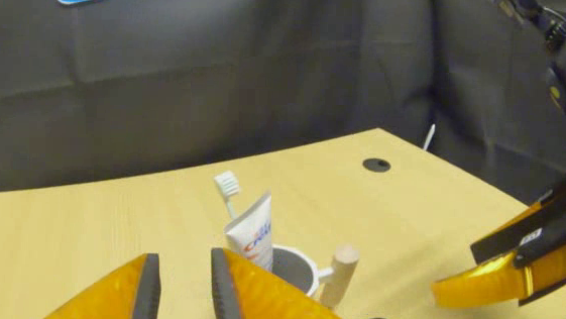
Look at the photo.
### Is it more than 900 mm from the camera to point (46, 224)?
No.

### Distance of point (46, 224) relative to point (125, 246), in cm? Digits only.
16.8

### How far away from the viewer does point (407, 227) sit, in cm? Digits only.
44.1

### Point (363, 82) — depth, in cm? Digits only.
81.7

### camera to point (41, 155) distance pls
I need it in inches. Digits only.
22.0

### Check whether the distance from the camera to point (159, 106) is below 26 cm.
No.

